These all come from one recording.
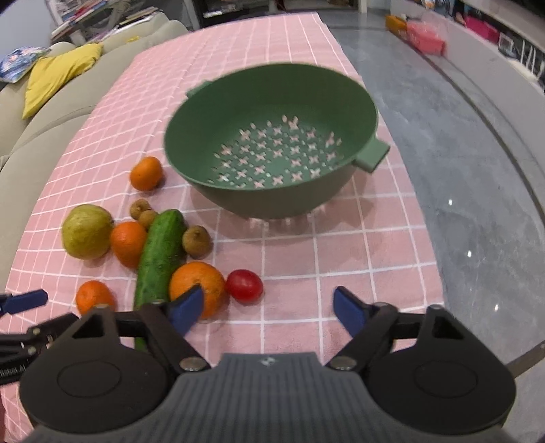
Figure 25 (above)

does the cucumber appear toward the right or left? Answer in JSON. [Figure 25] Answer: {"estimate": "left"}
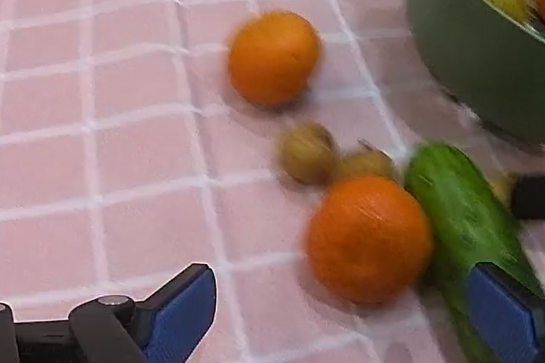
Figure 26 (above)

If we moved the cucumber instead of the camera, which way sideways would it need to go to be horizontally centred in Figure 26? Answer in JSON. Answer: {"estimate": "left"}
